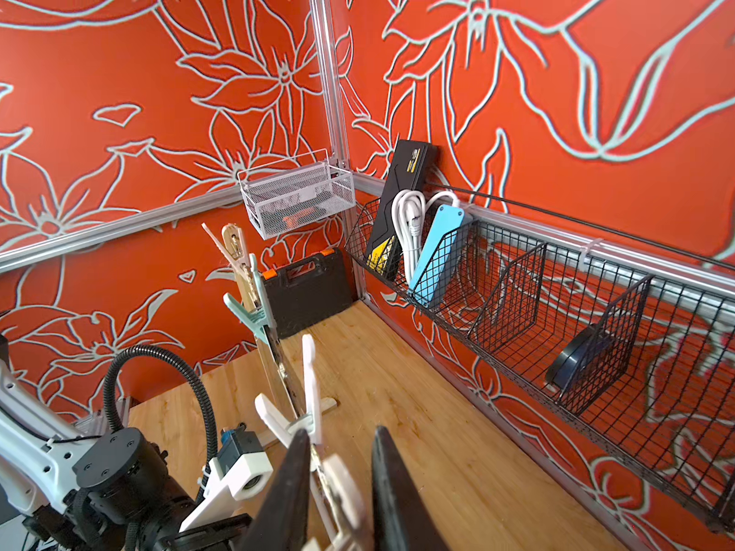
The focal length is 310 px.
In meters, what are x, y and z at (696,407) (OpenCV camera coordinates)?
(0.354, 0.132, 0.369)

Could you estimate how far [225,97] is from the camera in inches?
26.71

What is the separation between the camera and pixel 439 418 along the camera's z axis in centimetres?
67.2

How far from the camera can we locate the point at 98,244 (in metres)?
0.64

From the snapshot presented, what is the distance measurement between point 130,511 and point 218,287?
60.6cm

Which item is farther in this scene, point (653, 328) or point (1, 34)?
point (1, 34)

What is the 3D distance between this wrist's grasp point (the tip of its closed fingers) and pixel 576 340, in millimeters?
354

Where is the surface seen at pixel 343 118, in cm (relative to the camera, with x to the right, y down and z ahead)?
(-6.7, -39.1, 80.9)

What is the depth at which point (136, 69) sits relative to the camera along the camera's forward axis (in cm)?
57.6

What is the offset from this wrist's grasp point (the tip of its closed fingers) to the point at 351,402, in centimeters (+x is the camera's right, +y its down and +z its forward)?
(-3.3, 22.5, 62.8)

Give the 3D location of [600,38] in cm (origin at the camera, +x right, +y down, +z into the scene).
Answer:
(23.6, -22.7, 33.1)

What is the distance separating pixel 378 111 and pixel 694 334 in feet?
1.98

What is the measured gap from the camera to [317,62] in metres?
0.76

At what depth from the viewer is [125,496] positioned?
0.912 ft

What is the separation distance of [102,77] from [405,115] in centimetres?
59.9

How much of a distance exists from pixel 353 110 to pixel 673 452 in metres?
0.80

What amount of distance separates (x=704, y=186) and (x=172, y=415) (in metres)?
0.99

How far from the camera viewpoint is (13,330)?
61.5cm

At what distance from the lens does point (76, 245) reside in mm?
612

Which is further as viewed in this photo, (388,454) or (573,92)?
(573,92)

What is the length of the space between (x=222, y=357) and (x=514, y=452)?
784 millimetres

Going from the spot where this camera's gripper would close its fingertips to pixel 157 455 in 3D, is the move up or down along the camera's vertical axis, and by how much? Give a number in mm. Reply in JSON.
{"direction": "down", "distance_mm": 128}

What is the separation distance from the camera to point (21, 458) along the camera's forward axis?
1.012 ft

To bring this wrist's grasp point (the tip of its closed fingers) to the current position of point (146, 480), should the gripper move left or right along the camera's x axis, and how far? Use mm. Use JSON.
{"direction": "left", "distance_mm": 211}

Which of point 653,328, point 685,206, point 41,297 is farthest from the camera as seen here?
point 41,297

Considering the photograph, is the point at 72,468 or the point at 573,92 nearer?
the point at 72,468

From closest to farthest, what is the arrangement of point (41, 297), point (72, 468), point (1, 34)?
point (72, 468) → point (1, 34) → point (41, 297)
